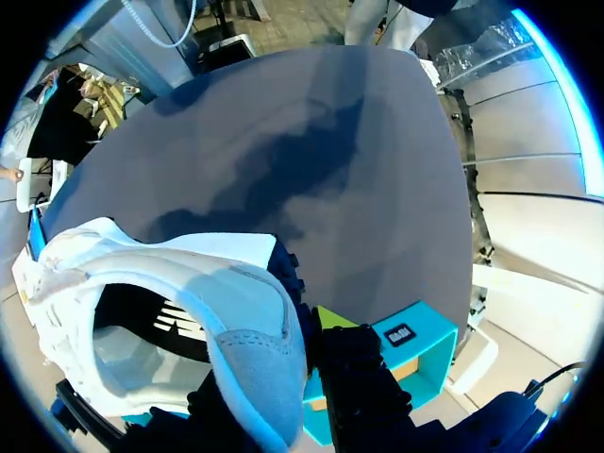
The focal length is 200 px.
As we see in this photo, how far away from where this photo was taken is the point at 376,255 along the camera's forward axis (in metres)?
0.378

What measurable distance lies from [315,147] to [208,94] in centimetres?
24.6

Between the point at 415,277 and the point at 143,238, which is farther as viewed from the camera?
the point at 415,277

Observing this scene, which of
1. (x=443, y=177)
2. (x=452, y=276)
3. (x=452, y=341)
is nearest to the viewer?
(x=452, y=341)

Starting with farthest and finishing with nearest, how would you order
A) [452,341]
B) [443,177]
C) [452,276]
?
[452,276], [443,177], [452,341]

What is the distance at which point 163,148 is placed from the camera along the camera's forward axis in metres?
0.302

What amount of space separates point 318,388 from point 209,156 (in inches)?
18.15

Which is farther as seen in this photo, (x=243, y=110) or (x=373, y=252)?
(x=373, y=252)

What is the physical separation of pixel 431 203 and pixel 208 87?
0.544m

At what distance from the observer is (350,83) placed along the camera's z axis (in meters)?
0.326

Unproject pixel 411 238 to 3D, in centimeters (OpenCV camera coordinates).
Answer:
(24.1, 1.6, 38.4)

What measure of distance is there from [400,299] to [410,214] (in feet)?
0.639

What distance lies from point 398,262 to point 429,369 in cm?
37.2

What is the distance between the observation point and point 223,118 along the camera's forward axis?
311 millimetres

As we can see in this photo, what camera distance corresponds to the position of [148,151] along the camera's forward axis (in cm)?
29.8

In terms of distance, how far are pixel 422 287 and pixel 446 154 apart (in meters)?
0.338

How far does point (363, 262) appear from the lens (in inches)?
14.83

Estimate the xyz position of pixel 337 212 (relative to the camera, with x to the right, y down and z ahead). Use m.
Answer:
(0.067, -0.033, 0.358)

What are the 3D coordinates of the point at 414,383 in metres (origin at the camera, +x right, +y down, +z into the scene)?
(0.354, 0.474, 0.403)

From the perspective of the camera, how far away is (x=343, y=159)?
347mm

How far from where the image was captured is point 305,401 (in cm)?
24.8

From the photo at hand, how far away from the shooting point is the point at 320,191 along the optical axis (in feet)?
1.146

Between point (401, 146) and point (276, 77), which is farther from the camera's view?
point (401, 146)
